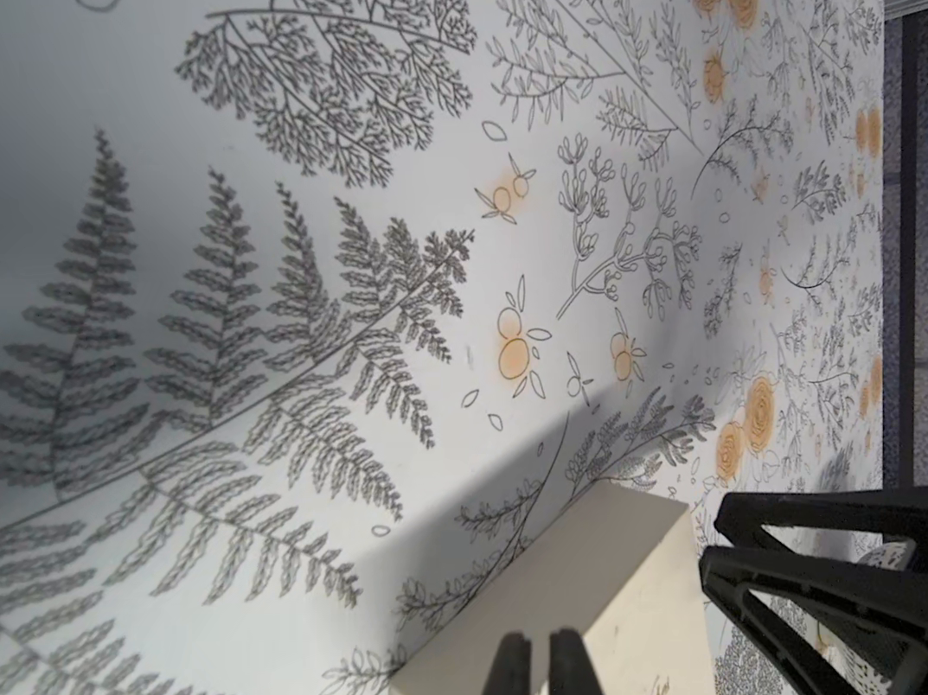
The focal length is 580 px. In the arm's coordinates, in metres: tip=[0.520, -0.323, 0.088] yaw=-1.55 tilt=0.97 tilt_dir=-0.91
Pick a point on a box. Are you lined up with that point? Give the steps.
Box: pixel (607, 573)
Where the gripper would land if it went straight down: (341, 572)
Error right in the image ~ 0.064 m
Error up in the image ~ -0.010 m
Image right, in the arm's axes = (cos(yaw), sin(yaw)) = (cos(-1.55), sin(-1.55)) = (0.021, -1.000)
Image up, in the arm's axes = (-sin(yaw), cos(yaw)) = (1.000, 0.021)
Move = error right * image right + error up * image up = 0.064 * (0.021, -1.000) + (-0.010) * (1.000, 0.021) = (-0.009, -0.064) m
New position = tip + move = (0.520, -0.323) + (-0.009, -0.064) = (0.511, -0.387) m
Distance to move = sqrt((-0.009)**2 + (-0.064)**2) = 0.065 m
Lined up (within 0.02 m)? 0.065 >= 0.02, so no
